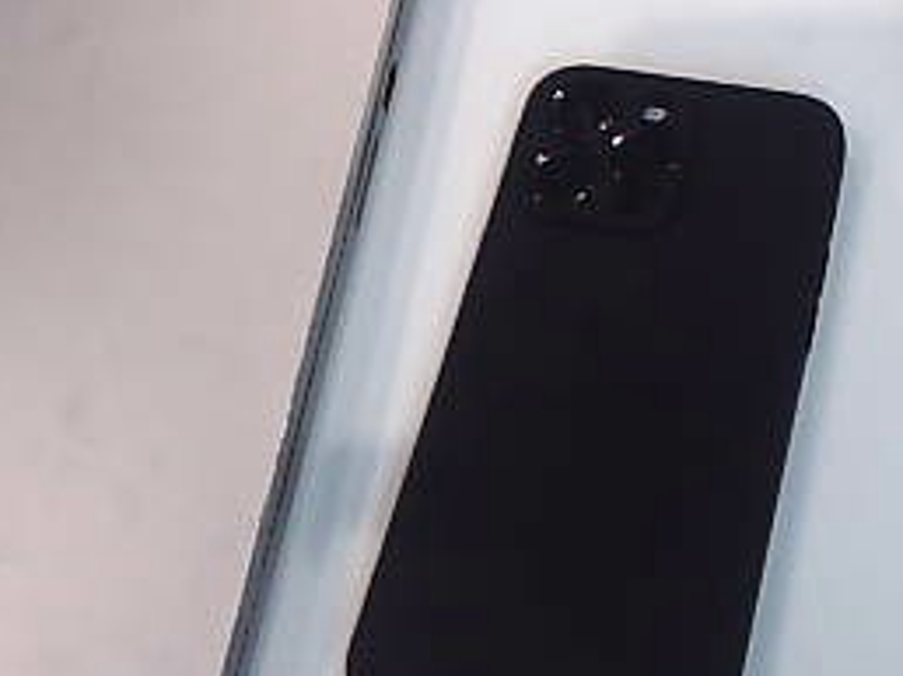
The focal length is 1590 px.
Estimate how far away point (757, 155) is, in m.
0.38
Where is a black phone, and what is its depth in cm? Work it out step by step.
Position in the image: (565, 586)
Opposite edges: (437, 378), (782, 456)
Apparent size = sqrt((782 - 437)^2 + (456 - 378)^2) = 354 px
Real size ≈ 7.9 cm
Distance from the camera = focal length * real size / apparent size = 1590 * 7.9 / 354 = 35.5 cm
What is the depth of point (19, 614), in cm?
32.8
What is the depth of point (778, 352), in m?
0.35
